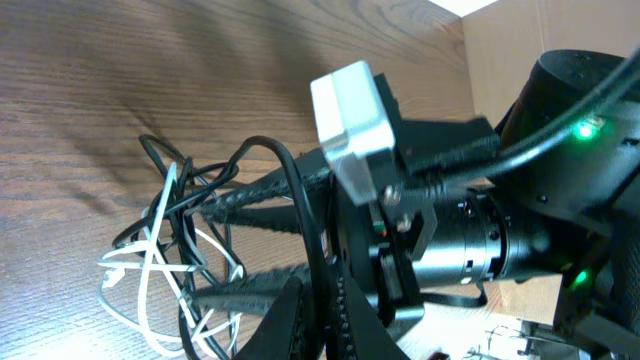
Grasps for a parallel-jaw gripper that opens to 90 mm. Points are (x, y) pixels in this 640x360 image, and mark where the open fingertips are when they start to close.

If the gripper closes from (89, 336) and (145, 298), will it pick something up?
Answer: Yes

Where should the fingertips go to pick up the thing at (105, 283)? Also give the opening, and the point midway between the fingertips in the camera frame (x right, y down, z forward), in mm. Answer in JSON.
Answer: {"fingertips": [[90, 258], [129, 335]], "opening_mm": 75, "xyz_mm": [-179, 99, 271]}

